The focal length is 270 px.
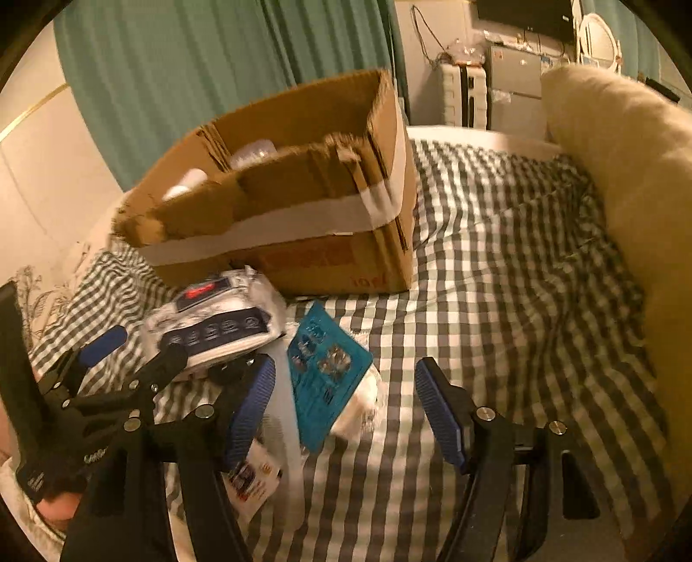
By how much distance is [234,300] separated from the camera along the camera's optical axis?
18.4 cm

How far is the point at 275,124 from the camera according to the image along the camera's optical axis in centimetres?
28.7

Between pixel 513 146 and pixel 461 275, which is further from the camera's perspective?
pixel 513 146

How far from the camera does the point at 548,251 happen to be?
0.210m

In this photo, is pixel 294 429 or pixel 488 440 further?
pixel 294 429

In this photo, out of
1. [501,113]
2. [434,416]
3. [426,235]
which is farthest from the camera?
[501,113]

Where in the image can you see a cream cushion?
(627, 182)

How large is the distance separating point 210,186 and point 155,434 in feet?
0.410

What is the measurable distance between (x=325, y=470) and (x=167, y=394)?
16.5cm

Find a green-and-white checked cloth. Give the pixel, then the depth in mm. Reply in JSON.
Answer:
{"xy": [498, 268], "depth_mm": 218}

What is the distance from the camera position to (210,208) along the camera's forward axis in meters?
0.138

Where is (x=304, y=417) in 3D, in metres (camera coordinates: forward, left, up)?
(0.162, 0.028, -0.087)

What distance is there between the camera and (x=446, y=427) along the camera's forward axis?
7.5 cm

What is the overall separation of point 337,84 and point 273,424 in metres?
0.348

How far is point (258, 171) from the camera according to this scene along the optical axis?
12.2cm

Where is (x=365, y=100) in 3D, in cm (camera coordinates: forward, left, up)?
(25.9, -2.4, 22.3)

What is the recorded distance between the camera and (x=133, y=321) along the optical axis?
0.257 meters

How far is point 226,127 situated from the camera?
0.284 m

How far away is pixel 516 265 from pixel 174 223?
28.9 cm
